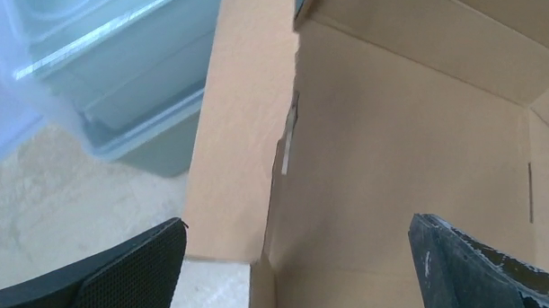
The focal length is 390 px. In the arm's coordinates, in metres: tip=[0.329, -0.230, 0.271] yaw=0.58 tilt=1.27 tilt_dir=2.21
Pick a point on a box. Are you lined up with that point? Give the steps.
Box: pixel (440, 108)
Going straight down, the gripper lands at: (344, 269)
Offset right in the picture ≈ 0.083 m
Offset up in the picture ≈ 0.140 m
Picture right, in the arm's axes = (cos(yaw), sin(yaw)) = (cos(0.58), sin(0.58)) = (0.836, 0.548)
Picture up, in the arm's axes = (-sin(yaw), cos(yaw)) = (-0.548, 0.836)
Move = offset right * picture right + offset up * picture up = 0.083 * (0.836, 0.548) + 0.140 * (-0.548, 0.836) = (-0.007, 0.163) m
Goal = tip + move = (0.329, -0.230) + (-0.007, 0.163) = (0.322, -0.067) m
Length of the move = sqrt((-0.007)^2 + 0.163^2) = 0.163 m
Lined up (within 0.02 m)? 0.163 >= 0.02, so no
